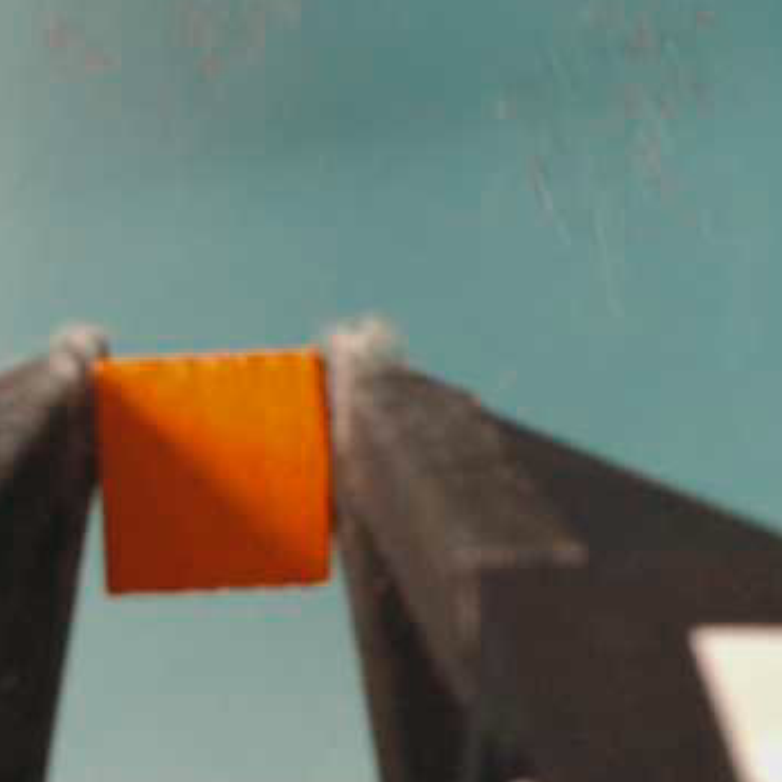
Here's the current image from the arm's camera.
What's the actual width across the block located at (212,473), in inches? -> 1 in.
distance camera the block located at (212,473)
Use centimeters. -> 15 cm.
